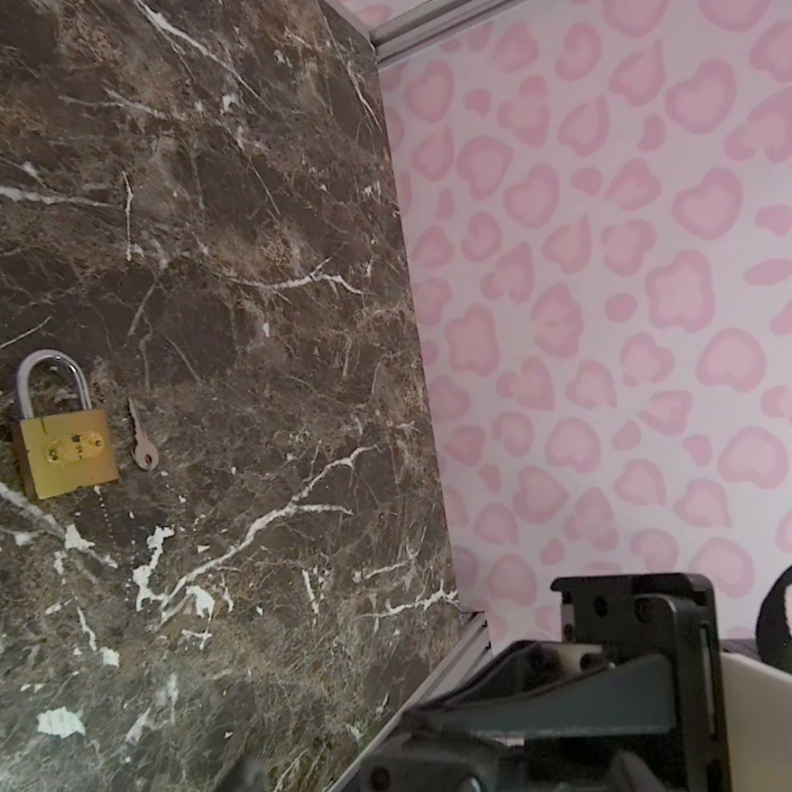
**Question:** Suppose the brass lock gets bumped leftward in the photo. Does that move it toward the centre?
**Answer:** No

**Question:** If the brass lock swapped spots with whatever lies at the centre of the frame, would the centre item head left or right?
**Answer:** Left

